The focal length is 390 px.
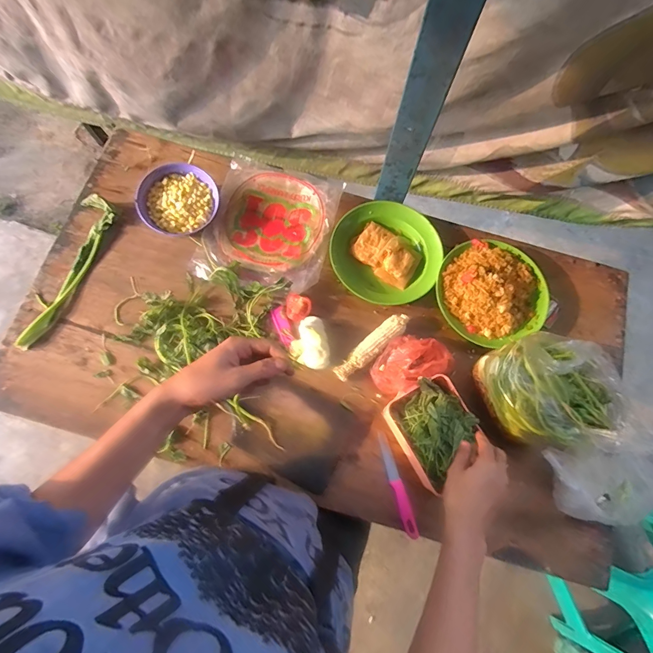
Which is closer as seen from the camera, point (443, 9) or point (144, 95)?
point (443, 9)

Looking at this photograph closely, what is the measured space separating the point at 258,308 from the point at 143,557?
19.88 inches

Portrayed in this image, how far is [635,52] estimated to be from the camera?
582mm

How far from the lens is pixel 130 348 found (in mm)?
697

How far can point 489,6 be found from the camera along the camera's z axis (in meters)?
0.548

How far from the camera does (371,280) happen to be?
0.776 m

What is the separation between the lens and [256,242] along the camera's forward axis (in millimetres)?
770

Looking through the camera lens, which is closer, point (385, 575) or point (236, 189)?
point (236, 189)

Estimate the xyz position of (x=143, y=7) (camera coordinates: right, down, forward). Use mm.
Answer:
(-311, -542, 667)

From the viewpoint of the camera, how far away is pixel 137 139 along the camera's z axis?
0.833 metres

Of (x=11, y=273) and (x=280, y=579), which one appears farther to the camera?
(x=11, y=273)

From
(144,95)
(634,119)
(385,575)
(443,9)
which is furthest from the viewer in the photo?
(385,575)

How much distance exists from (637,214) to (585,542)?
76.0 cm

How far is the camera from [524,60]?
625 mm

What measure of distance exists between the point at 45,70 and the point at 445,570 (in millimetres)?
1268

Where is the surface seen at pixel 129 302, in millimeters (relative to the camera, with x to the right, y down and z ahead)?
(-370, -45, 723)

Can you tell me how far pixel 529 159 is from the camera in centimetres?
88.9

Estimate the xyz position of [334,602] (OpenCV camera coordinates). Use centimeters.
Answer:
(0.9, 30.8, 42.4)

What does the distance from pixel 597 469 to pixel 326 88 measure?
85.8 cm

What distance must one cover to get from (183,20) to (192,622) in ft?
2.733

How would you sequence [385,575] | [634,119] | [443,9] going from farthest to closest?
[385,575], [634,119], [443,9]

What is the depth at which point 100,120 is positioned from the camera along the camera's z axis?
107.6 centimetres

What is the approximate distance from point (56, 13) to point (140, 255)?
0.435 metres
